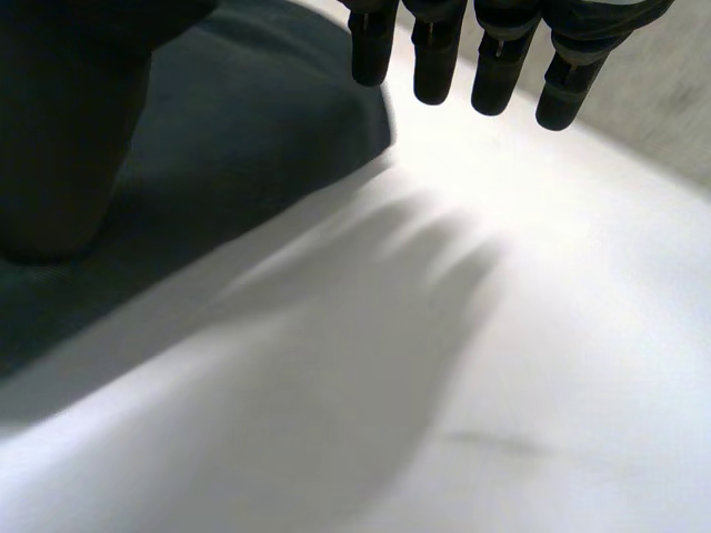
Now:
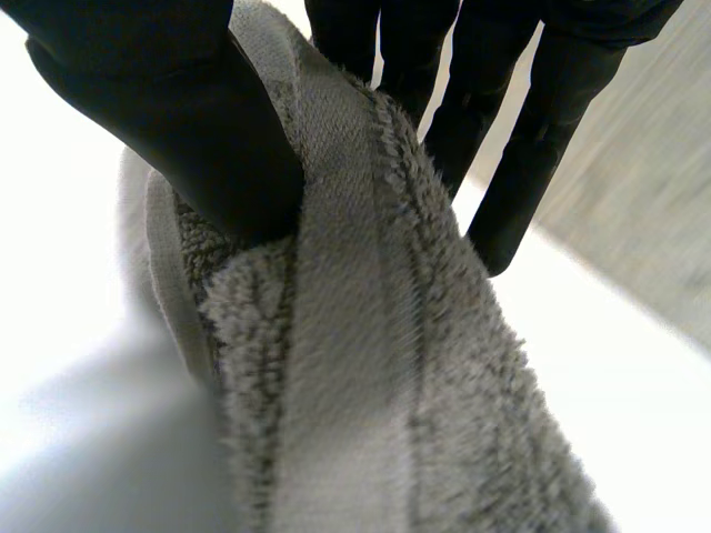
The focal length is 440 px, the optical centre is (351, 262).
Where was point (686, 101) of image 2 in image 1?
out of view
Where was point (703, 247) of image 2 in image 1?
[686, 56]
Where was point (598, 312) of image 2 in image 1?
[542, 151]
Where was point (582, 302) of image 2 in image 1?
[522, 142]
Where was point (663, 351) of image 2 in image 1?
[626, 186]
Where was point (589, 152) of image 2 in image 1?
out of view
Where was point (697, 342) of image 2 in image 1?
[681, 176]
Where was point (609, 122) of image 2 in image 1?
out of view
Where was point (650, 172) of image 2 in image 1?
out of view
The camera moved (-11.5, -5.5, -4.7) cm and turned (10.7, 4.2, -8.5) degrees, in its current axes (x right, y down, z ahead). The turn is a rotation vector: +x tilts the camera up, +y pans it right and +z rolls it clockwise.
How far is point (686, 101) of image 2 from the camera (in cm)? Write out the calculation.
Same point in image 1: out of view, so can't triangulate
Depth ≈ 55.5 cm
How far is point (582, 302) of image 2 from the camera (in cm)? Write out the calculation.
Same point in image 1: (522, 142)
Lens distortion: small
Without the rotation = (522, 142) rotated by (-10.7, -4.2, 8.5) degrees = (491, 251)
Shift in x = 491 − 582 = -91 px
Pixels from centre = 491 − 351 = 140 px
Depth = (focal length × move right − pixels from centre × move ahead) / shift = (440 × (-11.5) − 140 × (-4.7)) / (-91) = (-5060 − (-658)) / (-91) = -4402 / (-91) = 48.4 cm
